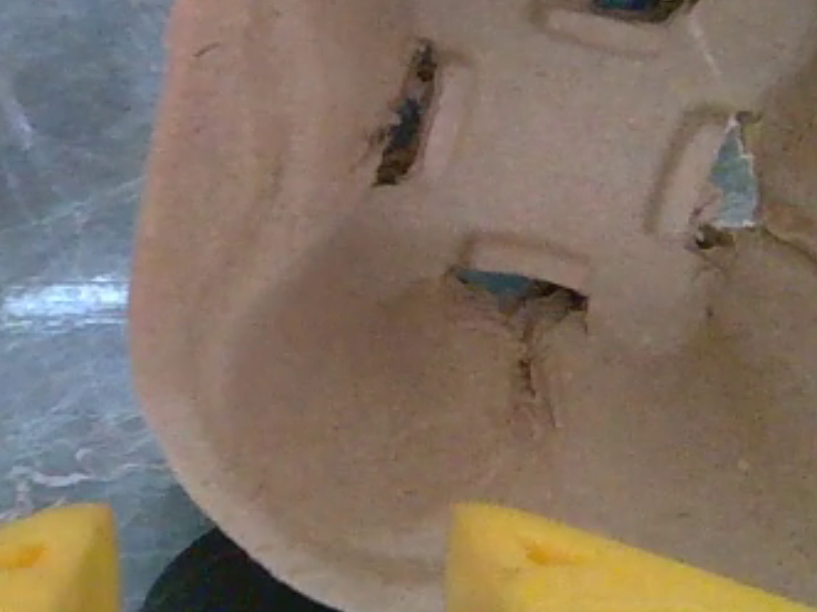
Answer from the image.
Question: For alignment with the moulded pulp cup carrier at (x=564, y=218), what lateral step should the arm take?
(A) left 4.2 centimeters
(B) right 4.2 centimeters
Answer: (B)

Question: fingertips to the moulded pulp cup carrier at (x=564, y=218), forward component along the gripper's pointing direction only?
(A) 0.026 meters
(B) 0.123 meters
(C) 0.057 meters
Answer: (C)

